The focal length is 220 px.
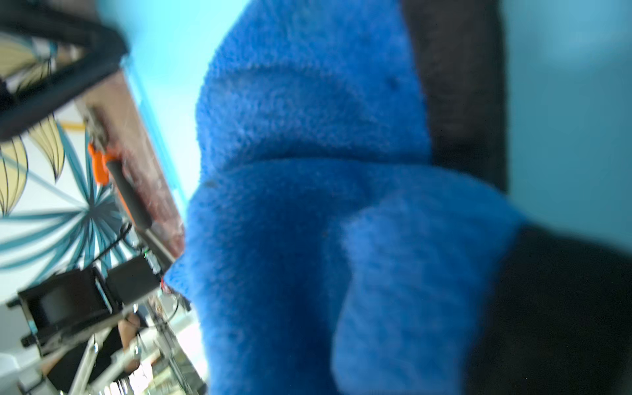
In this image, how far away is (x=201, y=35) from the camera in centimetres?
8.7

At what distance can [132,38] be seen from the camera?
0.435 ft

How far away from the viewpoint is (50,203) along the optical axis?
484 millimetres

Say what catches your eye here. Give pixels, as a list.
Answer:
- cloth (308, 205)

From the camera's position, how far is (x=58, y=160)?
0.477m

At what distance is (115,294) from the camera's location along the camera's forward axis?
0.322m

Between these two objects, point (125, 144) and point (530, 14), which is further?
point (125, 144)

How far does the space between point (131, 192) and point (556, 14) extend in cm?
40.5

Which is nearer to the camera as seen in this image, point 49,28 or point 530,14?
point 530,14

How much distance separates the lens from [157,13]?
10.3cm

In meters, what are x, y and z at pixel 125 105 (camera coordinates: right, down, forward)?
(-0.166, -0.074, 0.199)

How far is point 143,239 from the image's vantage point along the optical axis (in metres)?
0.376

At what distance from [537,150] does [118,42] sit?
198 millimetres

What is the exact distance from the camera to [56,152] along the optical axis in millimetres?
471

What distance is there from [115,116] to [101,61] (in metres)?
0.148

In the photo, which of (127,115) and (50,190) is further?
(50,190)

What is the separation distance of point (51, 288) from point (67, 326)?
0.049 meters

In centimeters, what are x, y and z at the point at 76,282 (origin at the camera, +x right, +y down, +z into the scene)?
(-30.8, 10.8, 29.2)
